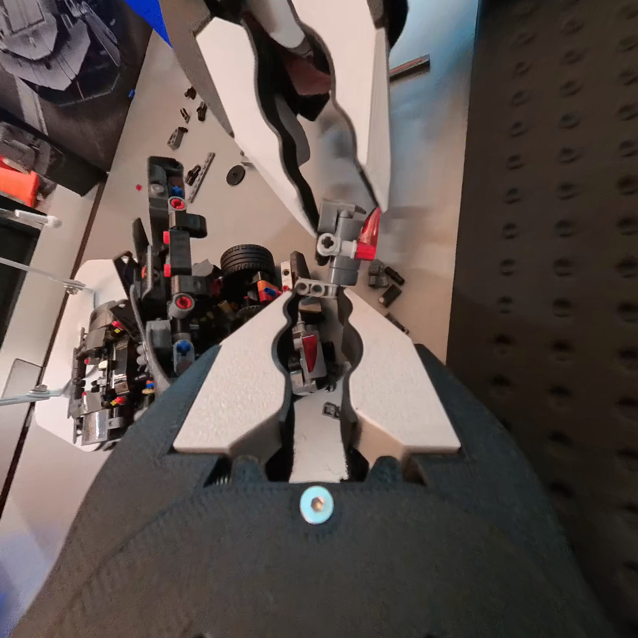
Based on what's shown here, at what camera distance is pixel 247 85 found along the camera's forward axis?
121 mm

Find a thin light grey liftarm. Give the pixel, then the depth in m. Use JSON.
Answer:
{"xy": [316, 288], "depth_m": 0.140}

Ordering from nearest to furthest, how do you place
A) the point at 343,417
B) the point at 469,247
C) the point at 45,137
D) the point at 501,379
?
the point at 343,417 → the point at 501,379 → the point at 469,247 → the point at 45,137

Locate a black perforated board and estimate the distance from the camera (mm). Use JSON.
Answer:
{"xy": [552, 311], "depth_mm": 135}

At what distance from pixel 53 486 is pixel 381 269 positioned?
441 millimetres

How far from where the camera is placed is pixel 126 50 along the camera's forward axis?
1.404ft

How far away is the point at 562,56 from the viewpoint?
15.8 cm

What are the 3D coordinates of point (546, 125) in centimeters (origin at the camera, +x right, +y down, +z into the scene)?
(13.1, -11.1, 15.4)

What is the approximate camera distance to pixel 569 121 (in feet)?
0.490

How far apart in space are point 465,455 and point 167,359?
103mm

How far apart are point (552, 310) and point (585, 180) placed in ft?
0.236

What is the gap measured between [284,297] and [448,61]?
0.799 feet

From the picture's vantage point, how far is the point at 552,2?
0.166 m

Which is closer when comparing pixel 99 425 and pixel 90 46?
pixel 99 425

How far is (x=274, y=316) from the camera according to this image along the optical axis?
0.108 metres

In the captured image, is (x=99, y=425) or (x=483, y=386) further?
(x=99, y=425)

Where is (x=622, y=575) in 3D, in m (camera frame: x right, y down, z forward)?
(0.122, 0.103, 0.108)

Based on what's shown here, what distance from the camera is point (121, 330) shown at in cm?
24.8

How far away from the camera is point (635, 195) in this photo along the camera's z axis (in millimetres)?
131
